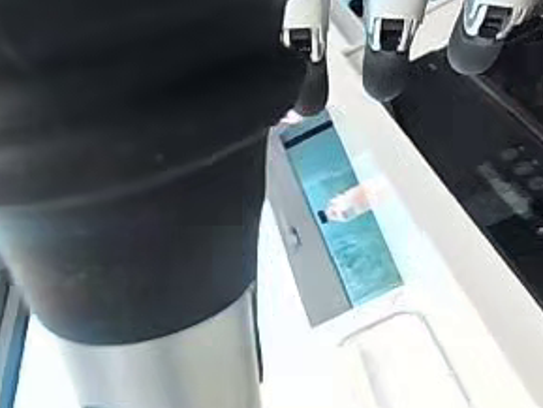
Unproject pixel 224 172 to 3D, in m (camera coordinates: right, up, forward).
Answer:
(-0.005, 0.003, 0.062)

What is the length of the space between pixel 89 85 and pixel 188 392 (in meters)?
0.037

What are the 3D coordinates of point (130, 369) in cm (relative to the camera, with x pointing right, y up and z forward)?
(-1.6, -1.9, 6.4)

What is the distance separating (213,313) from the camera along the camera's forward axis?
66mm

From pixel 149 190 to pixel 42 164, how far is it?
0.035 ft

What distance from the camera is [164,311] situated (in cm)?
6.3

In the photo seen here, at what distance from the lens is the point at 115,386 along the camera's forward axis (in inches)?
2.54

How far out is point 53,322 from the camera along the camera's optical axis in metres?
0.064

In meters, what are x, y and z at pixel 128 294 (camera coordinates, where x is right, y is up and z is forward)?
(-0.015, -0.010, 0.061)

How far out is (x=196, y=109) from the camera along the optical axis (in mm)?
58

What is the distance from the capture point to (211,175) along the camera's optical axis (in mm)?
61

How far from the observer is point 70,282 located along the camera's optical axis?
0.061 metres

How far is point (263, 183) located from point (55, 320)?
2.9 cm

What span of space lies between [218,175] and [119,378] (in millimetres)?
26

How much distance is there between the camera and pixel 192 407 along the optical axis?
0.067 meters

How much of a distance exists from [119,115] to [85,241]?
0.014m

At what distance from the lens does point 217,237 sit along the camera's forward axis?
6.4 cm
